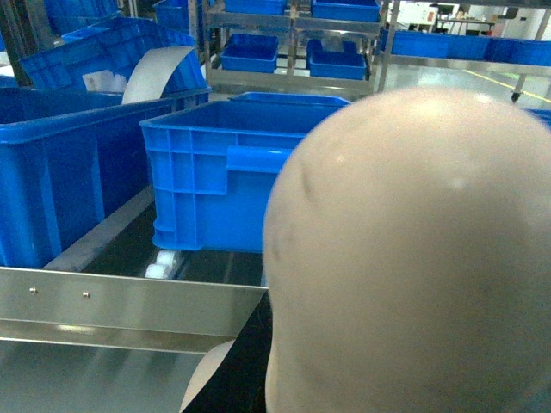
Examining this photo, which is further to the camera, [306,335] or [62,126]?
[62,126]

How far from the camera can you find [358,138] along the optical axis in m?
0.062

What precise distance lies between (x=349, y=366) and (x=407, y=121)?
4.4cm

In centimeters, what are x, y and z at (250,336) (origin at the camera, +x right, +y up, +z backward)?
(-0.8, -3.0, -8.3)

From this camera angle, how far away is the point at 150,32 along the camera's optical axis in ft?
2.585

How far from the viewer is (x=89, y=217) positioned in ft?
1.497

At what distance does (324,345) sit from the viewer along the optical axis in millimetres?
62

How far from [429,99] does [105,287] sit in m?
0.380

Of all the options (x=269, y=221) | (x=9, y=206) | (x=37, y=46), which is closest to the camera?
(x=269, y=221)

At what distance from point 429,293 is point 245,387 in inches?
1.73

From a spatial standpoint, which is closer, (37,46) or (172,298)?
(172,298)

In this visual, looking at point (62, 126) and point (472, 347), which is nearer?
point (472, 347)

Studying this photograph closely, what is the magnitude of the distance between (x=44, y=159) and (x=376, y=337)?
41.3cm

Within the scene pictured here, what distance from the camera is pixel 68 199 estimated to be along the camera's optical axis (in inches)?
16.21

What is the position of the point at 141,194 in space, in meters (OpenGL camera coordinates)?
(-0.231, 0.032, -0.558)

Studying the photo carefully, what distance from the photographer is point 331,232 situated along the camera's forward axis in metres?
0.059

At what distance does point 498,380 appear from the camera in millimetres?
58

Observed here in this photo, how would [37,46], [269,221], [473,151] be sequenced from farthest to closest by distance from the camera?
1. [37,46]
2. [269,221]
3. [473,151]

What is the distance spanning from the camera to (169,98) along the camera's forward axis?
28.19 inches

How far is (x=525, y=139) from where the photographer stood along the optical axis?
5.7 centimetres

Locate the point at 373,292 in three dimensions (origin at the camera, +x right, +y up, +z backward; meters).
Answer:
(0.014, -0.013, -0.055)

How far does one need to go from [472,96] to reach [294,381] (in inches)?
2.59

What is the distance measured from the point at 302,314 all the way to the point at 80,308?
0.393 m
